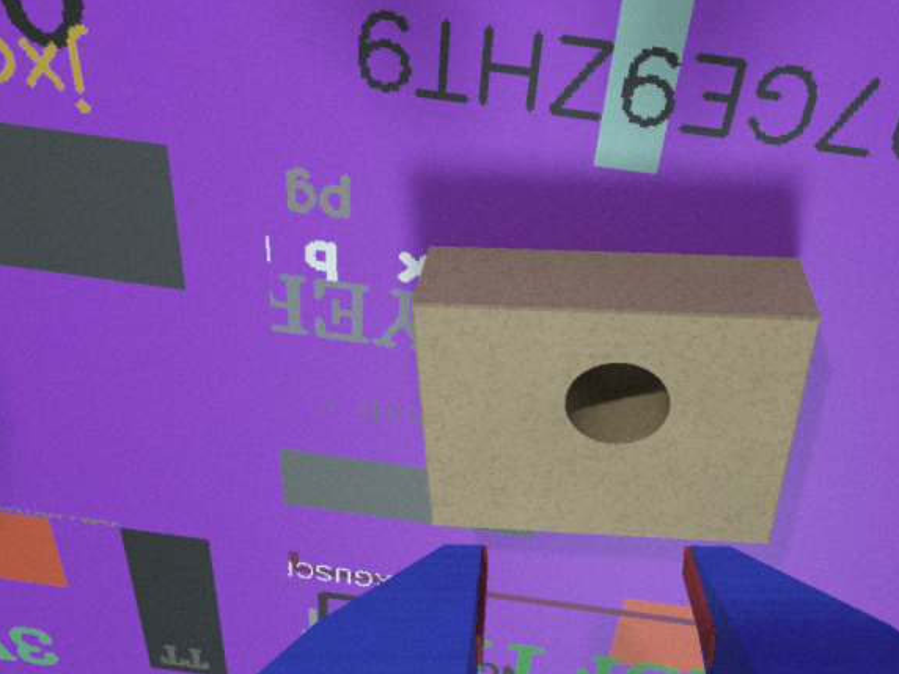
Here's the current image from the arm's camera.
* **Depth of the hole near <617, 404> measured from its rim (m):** 0.017
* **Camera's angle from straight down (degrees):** 36
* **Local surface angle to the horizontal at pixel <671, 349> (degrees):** 0
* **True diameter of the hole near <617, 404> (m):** 0.020
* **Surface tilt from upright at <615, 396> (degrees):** 2
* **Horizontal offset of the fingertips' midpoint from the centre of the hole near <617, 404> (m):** 0.005
